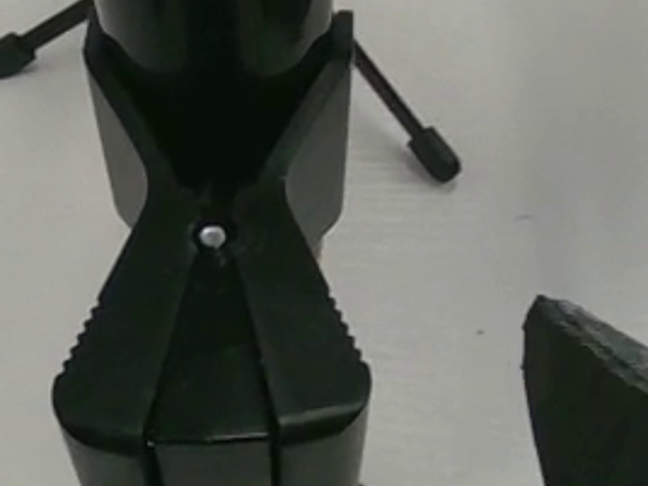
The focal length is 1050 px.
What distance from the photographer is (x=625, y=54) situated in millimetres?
445

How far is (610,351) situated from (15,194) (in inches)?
12.76

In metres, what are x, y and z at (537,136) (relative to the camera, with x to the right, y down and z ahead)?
(0.084, -0.043, 0.424)

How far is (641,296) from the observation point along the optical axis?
0.39 m

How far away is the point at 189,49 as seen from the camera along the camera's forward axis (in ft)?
0.47

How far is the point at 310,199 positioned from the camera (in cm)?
16.7

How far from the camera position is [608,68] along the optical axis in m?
0.44

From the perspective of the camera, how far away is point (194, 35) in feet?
0.47

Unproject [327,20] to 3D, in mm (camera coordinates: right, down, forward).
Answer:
(0, -34, 159)

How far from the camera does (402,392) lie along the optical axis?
1.212ft

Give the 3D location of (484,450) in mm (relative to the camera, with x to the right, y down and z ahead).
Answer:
(53, 69, 360)

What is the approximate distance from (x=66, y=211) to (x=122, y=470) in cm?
28.5

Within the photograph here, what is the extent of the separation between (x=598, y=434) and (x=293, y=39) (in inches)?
2.67

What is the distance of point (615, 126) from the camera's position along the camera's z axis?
0.43 meters

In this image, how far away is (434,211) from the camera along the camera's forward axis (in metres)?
0.41
